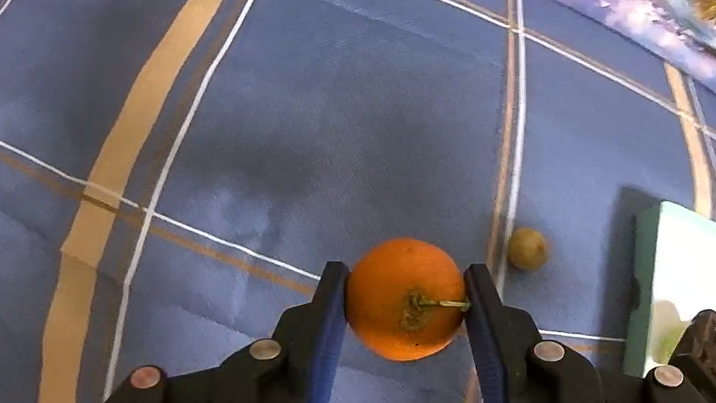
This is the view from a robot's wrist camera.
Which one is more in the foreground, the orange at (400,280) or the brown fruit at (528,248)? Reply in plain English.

The orange is closer to the camera.

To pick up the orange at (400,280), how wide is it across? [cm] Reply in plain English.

Probably around 3.2 centimeters.

